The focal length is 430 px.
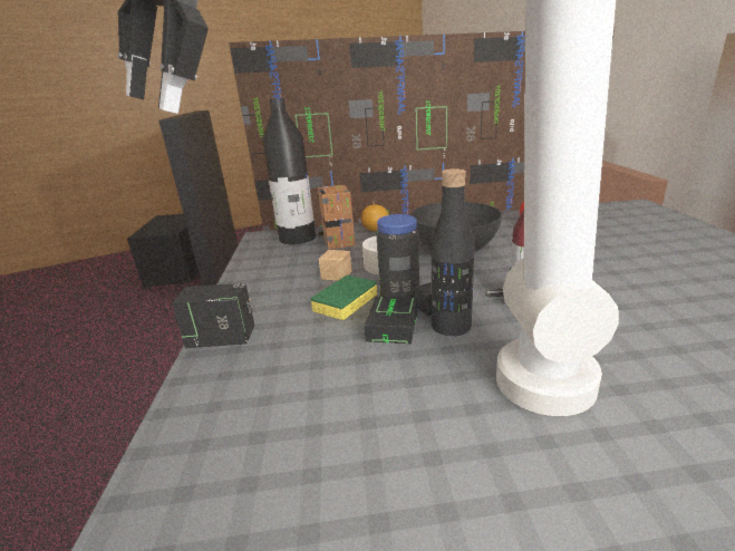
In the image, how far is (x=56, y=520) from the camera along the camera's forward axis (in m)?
1.443

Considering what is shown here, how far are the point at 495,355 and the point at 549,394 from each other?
126 millimetres

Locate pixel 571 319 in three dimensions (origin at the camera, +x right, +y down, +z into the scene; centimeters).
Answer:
(20.3, 4.4, 41.4)

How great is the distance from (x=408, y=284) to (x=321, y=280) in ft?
0.650

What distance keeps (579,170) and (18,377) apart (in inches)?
105.59

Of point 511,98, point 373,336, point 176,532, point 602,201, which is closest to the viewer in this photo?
point 176,532

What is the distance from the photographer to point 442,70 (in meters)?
1.274

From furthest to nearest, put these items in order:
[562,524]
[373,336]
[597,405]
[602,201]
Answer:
[602,201], [373,336], [597,405], [562,524]

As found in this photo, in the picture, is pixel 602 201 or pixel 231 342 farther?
pixel 602 201

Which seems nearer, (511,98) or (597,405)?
(597,405)

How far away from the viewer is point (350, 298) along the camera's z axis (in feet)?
2.278

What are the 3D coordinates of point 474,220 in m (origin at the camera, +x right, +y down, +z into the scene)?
(0.243, -0.124, 0.962)

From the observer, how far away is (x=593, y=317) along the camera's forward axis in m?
0.414

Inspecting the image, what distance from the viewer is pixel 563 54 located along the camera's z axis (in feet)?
1.095

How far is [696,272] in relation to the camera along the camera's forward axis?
0.742 metres

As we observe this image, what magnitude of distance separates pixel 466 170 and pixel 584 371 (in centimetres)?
103.9

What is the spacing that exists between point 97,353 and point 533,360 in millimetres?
2479

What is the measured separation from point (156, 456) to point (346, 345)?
26.2 cm

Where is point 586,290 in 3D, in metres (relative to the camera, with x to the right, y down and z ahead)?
(0.210, 0.015, 0.401)

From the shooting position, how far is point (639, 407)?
45.9 cm

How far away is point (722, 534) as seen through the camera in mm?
327

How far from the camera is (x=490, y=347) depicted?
58.6cm

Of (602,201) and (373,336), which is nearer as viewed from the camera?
(373,336)
